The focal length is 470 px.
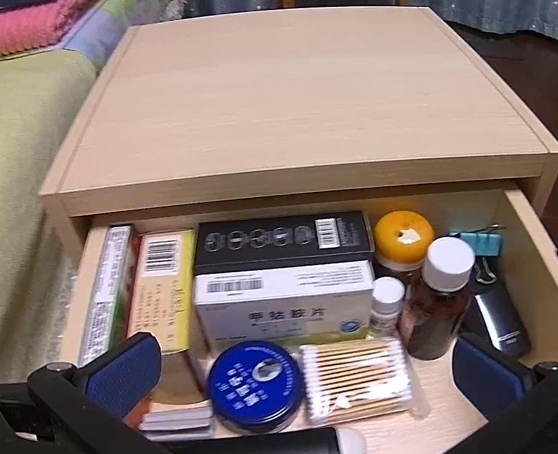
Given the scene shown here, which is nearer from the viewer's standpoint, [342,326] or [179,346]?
[179,346]

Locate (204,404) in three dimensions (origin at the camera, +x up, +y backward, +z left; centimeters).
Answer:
(-12.2, -30.5, 5.3)

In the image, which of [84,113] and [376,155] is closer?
[376,155]

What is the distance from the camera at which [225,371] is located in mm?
302

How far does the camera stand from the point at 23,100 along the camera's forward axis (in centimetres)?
57.7

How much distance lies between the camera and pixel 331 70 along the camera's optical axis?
0.410 metres

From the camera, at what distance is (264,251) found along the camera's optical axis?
314mm

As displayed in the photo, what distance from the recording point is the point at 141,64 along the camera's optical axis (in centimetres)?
45.2

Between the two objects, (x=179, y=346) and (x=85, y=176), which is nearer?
(x=179, y=346)

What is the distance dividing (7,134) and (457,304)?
54.5cm

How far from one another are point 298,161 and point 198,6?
134.1 centimetres

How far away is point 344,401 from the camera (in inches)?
11.50

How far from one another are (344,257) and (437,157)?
3.76 inches

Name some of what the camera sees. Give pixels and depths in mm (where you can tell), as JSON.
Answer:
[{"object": "brown bottle", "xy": [438, 300], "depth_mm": 281}, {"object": "drawer", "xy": [548, 255]}, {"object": "blue tin", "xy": [254, 386], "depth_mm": 293}, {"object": "cotton swab pack", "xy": [357, 379], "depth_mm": 300}]

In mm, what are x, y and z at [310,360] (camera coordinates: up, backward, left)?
(-91, -311, -21)

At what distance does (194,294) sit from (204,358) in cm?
4.3

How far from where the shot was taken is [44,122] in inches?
22.11

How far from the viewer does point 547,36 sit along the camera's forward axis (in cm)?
162.8
